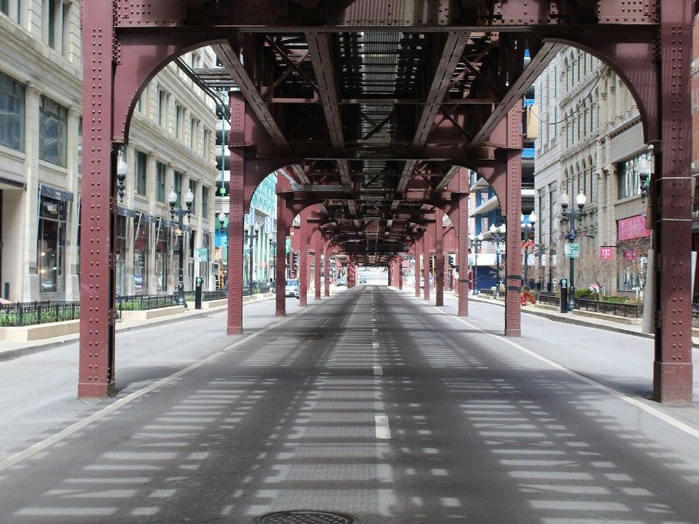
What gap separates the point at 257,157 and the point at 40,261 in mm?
19422

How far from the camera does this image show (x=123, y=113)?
40.1ft

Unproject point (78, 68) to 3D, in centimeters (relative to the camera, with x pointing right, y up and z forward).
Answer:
(-1511, 1079, 4431)

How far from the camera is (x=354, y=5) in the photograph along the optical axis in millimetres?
11790

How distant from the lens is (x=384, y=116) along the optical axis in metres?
24.9

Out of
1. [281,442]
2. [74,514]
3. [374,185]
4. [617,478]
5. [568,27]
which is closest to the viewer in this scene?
[74,514]

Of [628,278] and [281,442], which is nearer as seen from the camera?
[281,442]

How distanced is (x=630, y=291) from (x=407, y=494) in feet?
159

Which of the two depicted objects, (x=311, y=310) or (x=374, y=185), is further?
(x=311, y=310)

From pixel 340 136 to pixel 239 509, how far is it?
1764cm

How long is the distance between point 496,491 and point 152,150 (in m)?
53.1

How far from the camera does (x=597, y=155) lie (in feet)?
195

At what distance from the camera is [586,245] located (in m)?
62.9

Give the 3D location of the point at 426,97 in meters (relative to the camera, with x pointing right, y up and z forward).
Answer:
(1.74, 3.71, 17.93)

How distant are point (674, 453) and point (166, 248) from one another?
57.8 meters

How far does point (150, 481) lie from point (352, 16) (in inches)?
294

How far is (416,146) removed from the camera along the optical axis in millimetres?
24076

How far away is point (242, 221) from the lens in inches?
1031

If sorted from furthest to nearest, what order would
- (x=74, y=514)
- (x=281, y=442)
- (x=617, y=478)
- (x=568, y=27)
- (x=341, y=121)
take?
(x=341, y=121)
(x=568, y=27)
(x=281, y=442)
(x=617, y=478)
(x=74, y=514)

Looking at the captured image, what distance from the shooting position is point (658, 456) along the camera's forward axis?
27.7 feet

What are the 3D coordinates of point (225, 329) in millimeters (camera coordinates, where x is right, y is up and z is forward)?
(-4559, -2476, 29159)

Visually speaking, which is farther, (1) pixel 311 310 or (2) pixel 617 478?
(1) pixel 311 310

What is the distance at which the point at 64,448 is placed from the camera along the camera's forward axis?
8.68 metres
